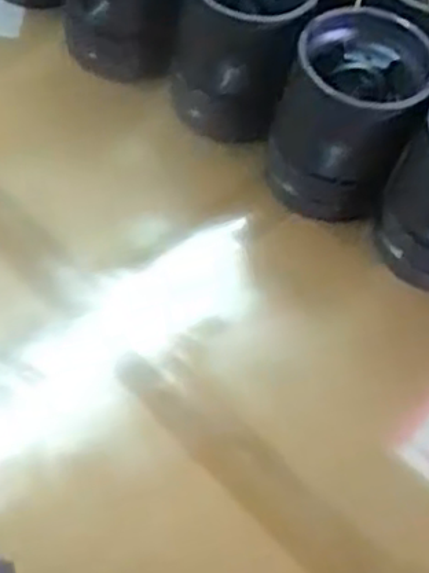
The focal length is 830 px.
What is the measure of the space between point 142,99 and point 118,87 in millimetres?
23

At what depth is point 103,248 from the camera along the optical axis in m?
0.59

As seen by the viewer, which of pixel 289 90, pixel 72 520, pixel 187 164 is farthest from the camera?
pixel 187 164

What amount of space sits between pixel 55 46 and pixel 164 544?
0.43m

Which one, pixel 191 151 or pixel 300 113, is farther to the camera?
pixel 191 151

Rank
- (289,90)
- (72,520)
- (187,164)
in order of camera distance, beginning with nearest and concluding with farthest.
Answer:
(72,520) < (289,90) < (187,164)

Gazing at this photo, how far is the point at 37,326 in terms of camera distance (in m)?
0.53

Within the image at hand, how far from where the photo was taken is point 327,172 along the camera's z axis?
1.935ft

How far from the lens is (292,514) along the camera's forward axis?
498mm

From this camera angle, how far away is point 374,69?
60.5 cm

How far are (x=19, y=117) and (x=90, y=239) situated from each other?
130mm

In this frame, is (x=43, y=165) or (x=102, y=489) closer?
(x=102, y=489)

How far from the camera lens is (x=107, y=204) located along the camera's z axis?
2.011 ft

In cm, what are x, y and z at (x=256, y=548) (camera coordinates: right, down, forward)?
(2.5, 15.6, 48.1)

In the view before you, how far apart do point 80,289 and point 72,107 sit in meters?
0.18

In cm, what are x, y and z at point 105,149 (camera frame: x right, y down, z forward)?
(-8.5, -10.5, 64.8)

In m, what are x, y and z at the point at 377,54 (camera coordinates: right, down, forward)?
(0.109, -0.156, 0.600)

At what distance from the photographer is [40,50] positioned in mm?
695

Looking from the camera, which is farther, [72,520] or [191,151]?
[191,151]

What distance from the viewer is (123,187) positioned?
2.051ft

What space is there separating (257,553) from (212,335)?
14.5cm

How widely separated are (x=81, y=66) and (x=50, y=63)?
2.6 centimetres

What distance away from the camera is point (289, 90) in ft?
1.88
